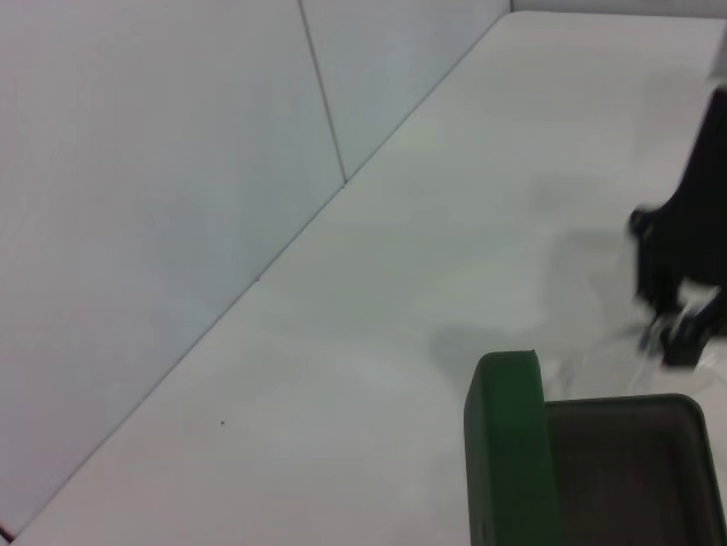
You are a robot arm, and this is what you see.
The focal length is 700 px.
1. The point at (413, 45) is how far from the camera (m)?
0.685
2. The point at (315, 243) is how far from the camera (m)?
0.589
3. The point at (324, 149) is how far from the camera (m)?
0.599
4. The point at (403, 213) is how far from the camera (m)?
0.599
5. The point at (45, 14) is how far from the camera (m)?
0.355
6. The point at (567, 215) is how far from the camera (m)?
0.558
